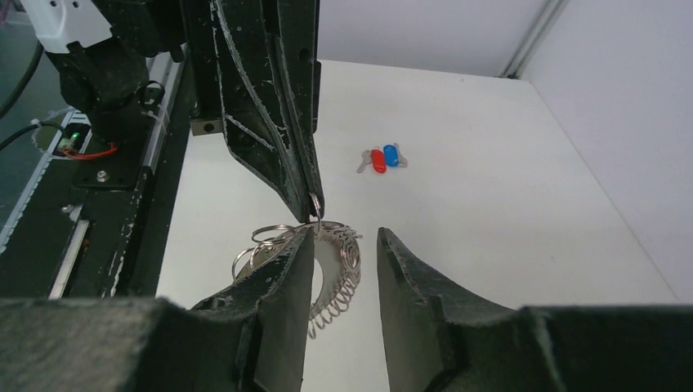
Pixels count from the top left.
Euclidean distance to the key at [367, 153] from fingertips (mm): 425
